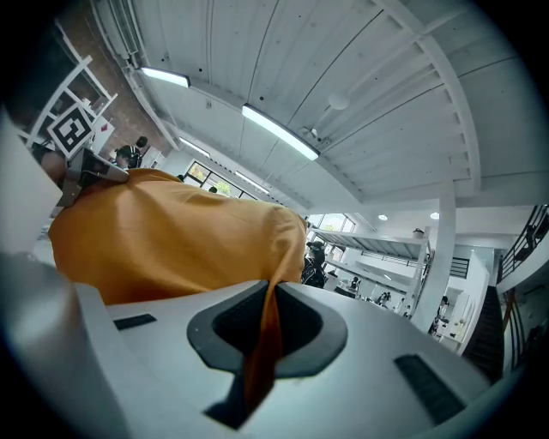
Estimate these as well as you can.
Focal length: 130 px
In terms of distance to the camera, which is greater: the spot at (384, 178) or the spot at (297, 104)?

the spot at (384, 178)

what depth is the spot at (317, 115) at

1.35 m

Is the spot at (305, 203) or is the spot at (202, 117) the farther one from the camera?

the spot at (305, 203)

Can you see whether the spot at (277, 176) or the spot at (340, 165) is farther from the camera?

the spot at (277, 176)

